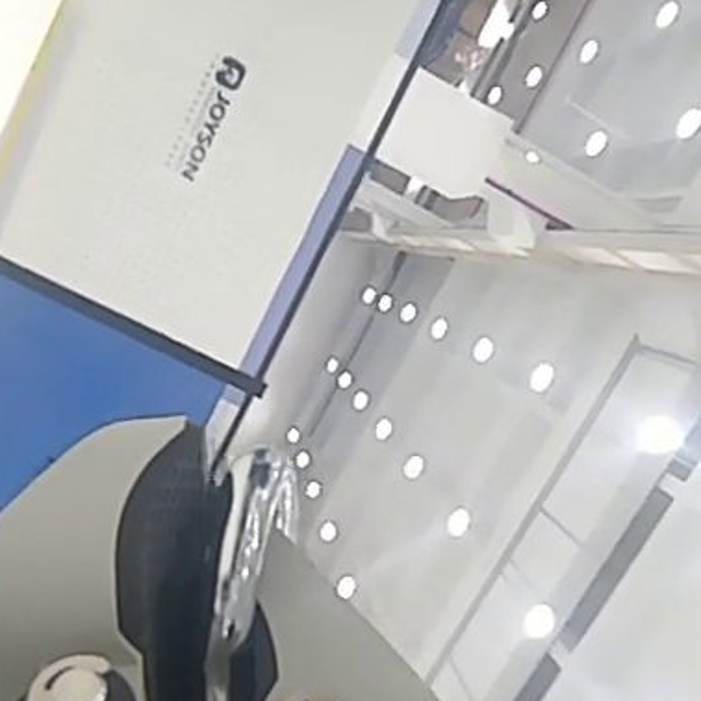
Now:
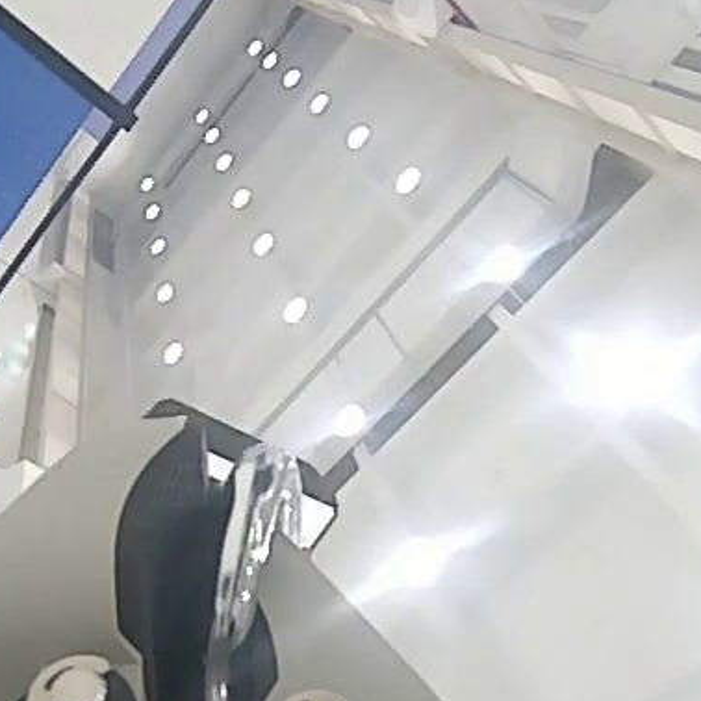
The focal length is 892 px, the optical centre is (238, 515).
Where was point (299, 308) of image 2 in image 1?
[462, 520]
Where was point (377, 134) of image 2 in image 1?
[501, 343]
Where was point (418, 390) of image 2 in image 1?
[604, 576]
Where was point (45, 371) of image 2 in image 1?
hidden
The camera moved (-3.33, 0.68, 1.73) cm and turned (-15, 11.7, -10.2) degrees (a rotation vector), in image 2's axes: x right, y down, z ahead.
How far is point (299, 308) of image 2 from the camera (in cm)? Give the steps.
Match in image 1: (462, 520)
Lens distortion: small
With the camera's turn undone = (462, 520) rotated by (15, -11.7, 10.2) degrees = (295, 309)
Disparity in x = 295 − 299 = -4 px, too small to triangulate
Depth by eye ≈ 780.9 cm
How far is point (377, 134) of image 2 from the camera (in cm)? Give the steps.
Match in image 1: (501, 343)
Lens distortion: small
With the camera's turn undone = (501, 343) rotated by (15, -11.7, 10.2) degrees = (373, 133)
Disparity in x = 373 − 377 = -4 px, too small to triangulate
Depth by eye ≈ 804.9 cm
